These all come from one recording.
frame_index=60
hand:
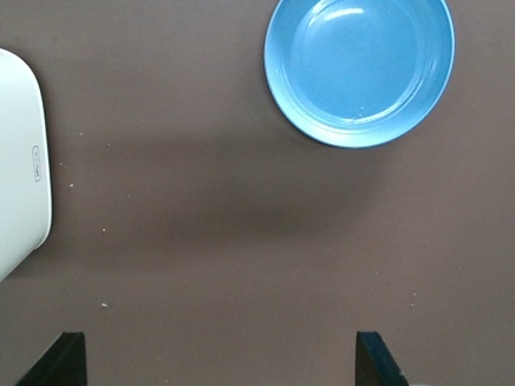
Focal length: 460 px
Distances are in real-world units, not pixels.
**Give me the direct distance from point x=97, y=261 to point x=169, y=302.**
10.2 centimetres

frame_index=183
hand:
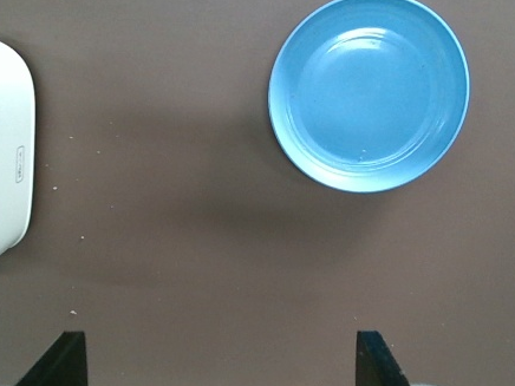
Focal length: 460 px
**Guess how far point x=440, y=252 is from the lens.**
53.2 centimetres

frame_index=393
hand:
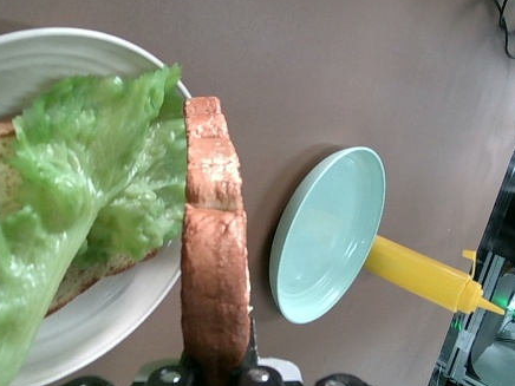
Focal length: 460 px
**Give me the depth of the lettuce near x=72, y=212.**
20.9 centimetres

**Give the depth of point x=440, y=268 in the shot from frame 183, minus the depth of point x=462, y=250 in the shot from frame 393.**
-55.5 centimetres

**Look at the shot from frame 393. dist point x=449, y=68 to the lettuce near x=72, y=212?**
59.2 centimetres

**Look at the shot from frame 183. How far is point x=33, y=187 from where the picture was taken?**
50.5 centimetres

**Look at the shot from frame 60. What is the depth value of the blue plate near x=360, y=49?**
48.3 centimetres

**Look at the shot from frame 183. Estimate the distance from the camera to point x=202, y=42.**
45.5 centimetres

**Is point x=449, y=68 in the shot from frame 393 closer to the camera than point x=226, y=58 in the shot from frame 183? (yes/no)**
no

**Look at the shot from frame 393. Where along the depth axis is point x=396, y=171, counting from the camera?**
61.9 centimetres

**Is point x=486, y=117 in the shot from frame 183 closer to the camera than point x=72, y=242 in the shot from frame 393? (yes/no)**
no

